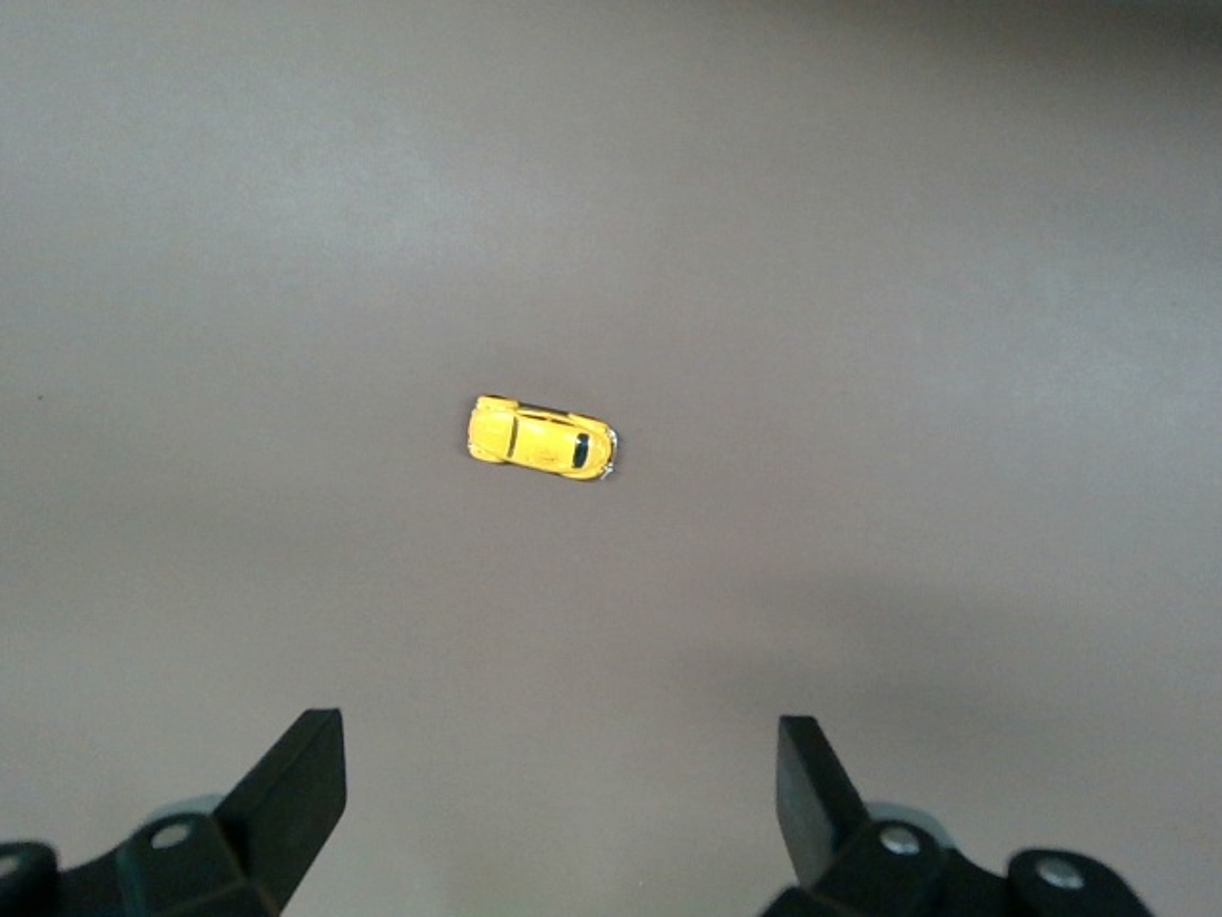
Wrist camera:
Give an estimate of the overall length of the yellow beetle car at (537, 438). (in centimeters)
around 10.6 centimeters

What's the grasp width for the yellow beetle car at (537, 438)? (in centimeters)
around 4.4 centimeters

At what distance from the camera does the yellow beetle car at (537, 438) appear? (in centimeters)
around 52.7 centimeters

